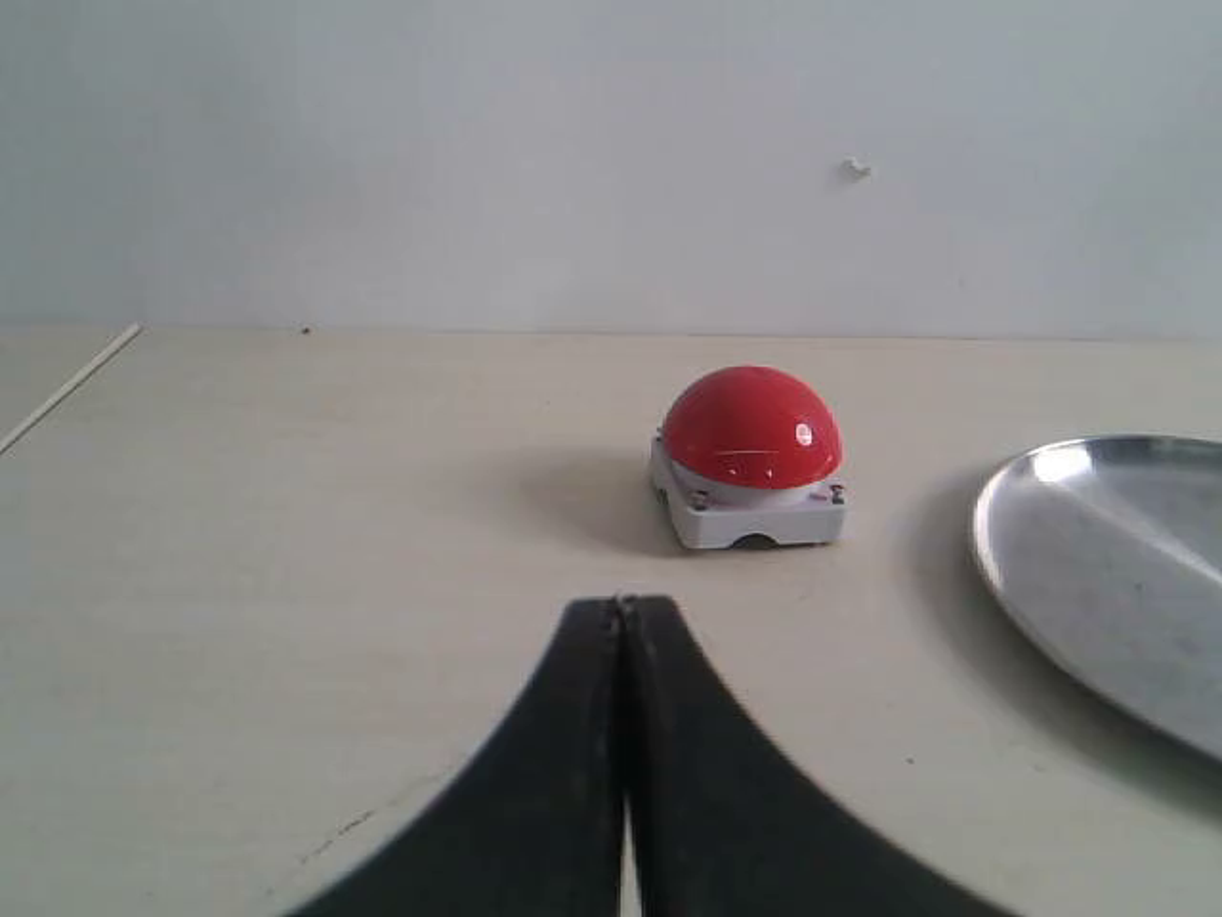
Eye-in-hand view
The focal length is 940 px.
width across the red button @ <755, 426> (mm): 100
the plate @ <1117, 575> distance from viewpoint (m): 0.453
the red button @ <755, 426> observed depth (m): 0.456
